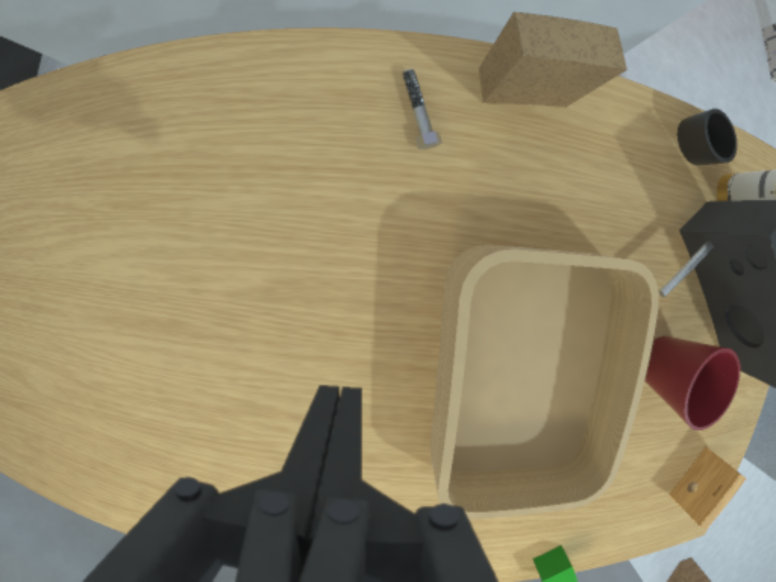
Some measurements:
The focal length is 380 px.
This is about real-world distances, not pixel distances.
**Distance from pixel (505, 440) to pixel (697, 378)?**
Roughly 7.4 inches.

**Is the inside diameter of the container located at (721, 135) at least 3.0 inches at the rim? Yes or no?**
No.

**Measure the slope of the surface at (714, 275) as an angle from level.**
Roughly 90°.

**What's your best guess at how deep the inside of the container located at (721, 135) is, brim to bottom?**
Roughly 1.4 inches.

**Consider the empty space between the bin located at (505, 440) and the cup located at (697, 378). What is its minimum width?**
Roughly 1.3 inches.

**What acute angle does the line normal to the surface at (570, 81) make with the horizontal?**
Roughly 0°.

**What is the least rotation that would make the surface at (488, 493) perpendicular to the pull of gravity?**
Roughly 90°.

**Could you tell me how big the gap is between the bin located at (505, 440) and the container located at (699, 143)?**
Roughly 5.3 inches.

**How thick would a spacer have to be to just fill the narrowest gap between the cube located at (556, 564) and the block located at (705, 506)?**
Roughly 5.6 inches.

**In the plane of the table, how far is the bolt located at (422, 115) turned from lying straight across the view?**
Roughly 75°.

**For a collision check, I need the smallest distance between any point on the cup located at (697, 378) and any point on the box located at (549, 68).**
Roughly 8.1 inches.

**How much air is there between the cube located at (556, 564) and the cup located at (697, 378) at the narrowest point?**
Roughly 7.6 inches.

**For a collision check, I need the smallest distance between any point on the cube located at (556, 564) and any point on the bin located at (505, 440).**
Roughly 4.6 inches.

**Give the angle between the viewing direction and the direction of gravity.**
Roughly 9°.

